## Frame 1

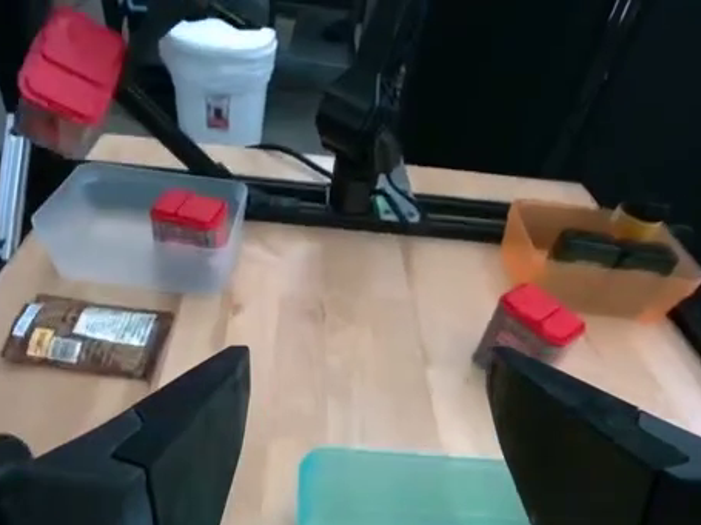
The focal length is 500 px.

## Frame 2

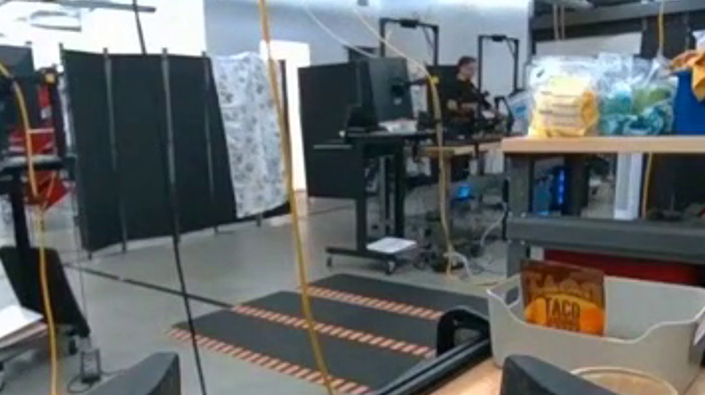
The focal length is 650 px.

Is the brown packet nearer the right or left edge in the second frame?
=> right
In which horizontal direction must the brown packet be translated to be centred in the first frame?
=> right
